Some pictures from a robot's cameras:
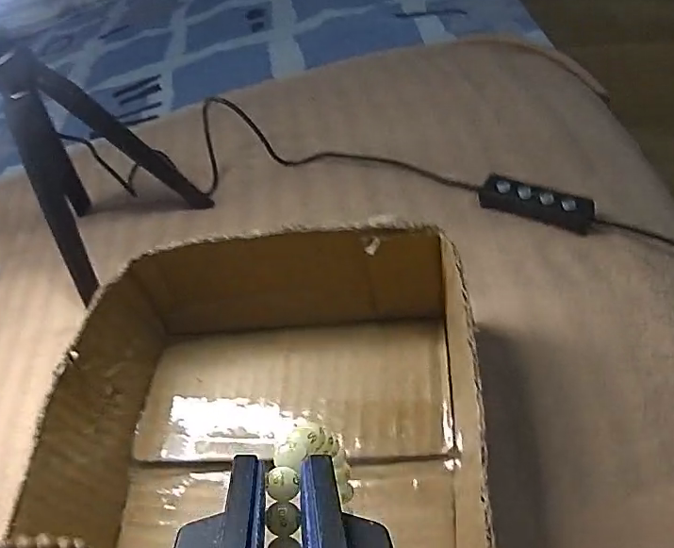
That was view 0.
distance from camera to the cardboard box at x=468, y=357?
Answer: 8.3 inches
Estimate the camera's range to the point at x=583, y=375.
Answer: 10.2 inches
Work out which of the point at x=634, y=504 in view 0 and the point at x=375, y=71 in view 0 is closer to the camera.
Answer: The point at x=634, y=504 in view 0
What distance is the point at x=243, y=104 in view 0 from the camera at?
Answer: 19.8 inches
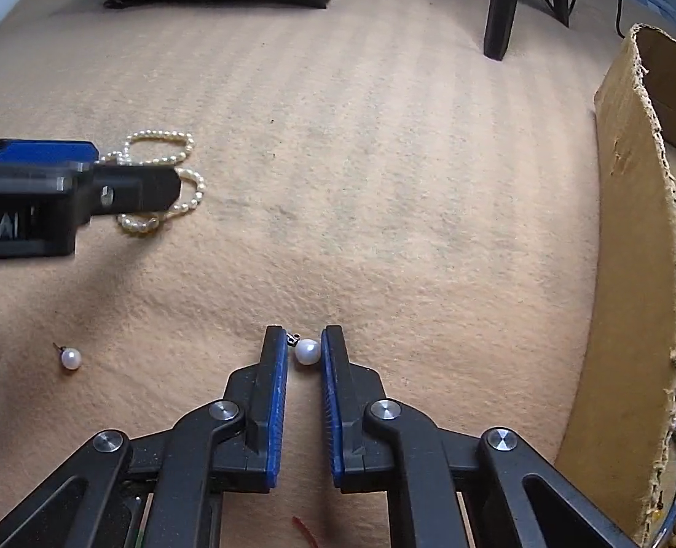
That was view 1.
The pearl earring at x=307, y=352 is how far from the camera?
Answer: 4.8 inches
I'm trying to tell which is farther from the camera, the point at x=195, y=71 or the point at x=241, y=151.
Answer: The point at x=195, y=71
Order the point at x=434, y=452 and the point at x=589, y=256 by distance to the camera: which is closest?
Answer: The point at x=434, y=452
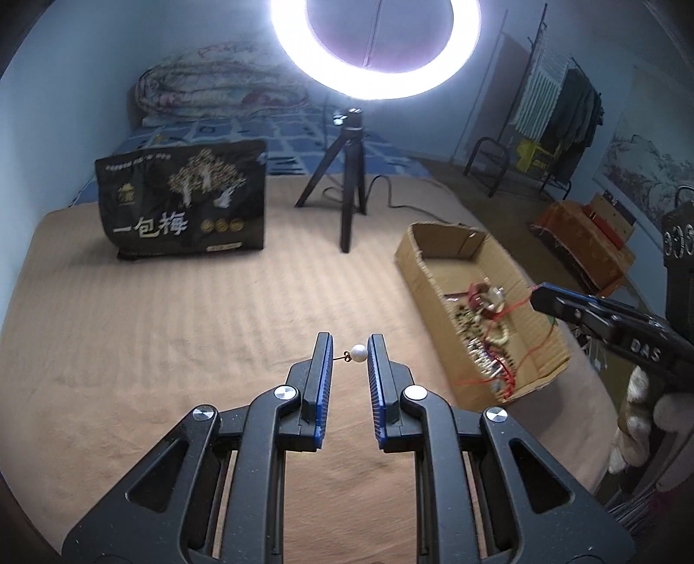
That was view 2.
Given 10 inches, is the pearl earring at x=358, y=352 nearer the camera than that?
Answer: Yes
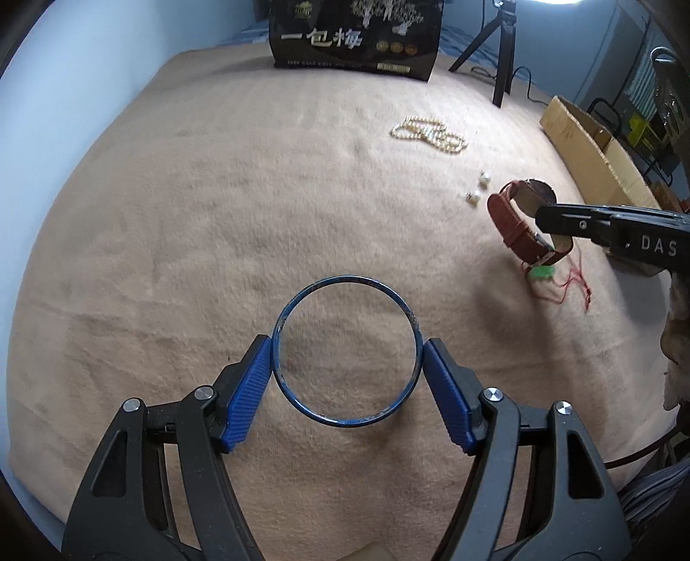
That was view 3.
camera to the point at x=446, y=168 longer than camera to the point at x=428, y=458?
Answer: Yes
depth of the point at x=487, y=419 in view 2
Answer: 2.5 inches
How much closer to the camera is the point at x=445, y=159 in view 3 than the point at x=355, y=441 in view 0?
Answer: 1.8 inches
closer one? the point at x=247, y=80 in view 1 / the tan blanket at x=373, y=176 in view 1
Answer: The tan blanket at x=373, y=176 in view 1
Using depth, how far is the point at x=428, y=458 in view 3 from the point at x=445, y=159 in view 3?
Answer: 8.8 inches
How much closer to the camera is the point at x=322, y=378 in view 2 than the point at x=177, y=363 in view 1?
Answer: 1.5 inches
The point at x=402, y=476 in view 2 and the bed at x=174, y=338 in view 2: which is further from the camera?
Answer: The bed at x=174, y=338 in view 2
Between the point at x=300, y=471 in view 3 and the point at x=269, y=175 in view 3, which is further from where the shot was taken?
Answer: The point at x=269, y=175 in view 3
